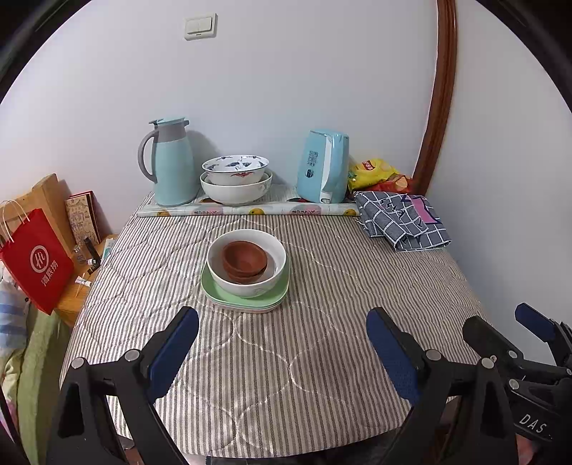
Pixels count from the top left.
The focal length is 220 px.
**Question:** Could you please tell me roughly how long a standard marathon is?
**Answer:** About 42 kilometres.

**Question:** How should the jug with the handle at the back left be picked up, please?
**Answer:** By its handle, keeping it upright.

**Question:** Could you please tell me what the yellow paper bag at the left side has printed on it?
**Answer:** The paper bag is red, with white printing.

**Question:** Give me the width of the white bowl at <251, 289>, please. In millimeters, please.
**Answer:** approximately 119mm

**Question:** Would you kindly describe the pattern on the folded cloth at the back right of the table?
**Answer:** It has a dark and white checked pattern.

